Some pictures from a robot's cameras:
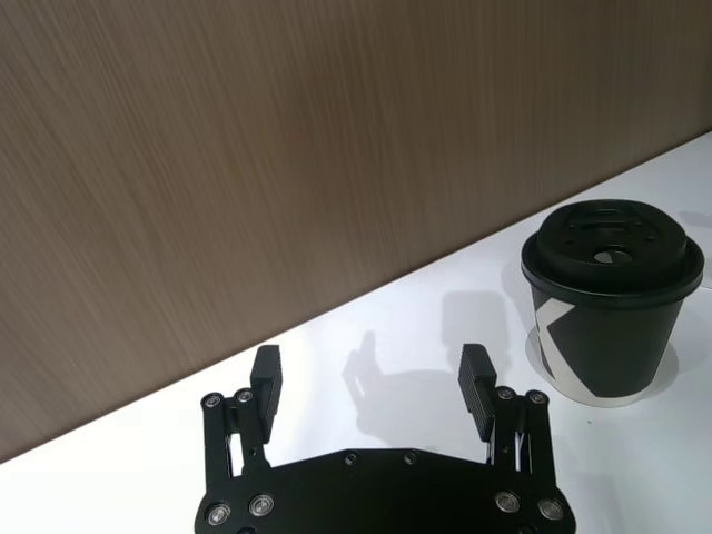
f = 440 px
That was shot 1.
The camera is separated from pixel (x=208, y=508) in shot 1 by 0.111m.
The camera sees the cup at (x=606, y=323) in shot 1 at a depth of 0.225m.
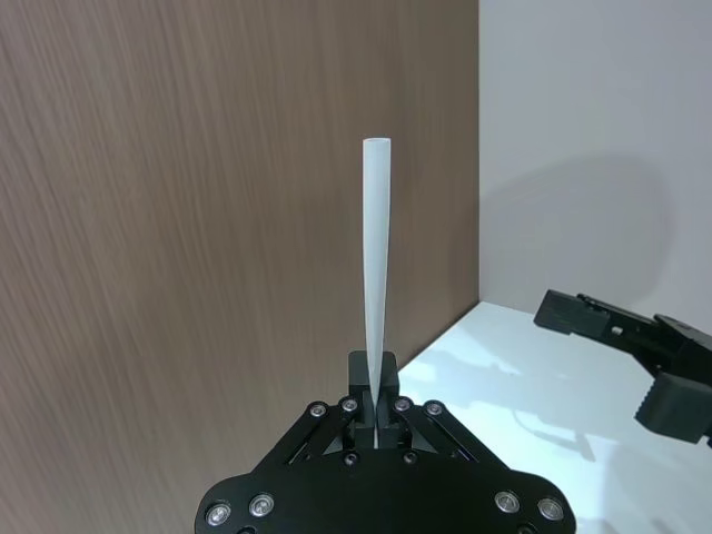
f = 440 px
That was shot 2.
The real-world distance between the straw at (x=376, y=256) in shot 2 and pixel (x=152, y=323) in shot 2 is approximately 0.265m.
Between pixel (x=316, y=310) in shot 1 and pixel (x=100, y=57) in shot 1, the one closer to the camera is pixel (x=100, y=57) in shot 1.
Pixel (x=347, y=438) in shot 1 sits 0.263m from the camera.
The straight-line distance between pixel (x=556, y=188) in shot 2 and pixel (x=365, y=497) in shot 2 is 0.619m.
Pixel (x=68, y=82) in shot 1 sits 0.274m from the camera.
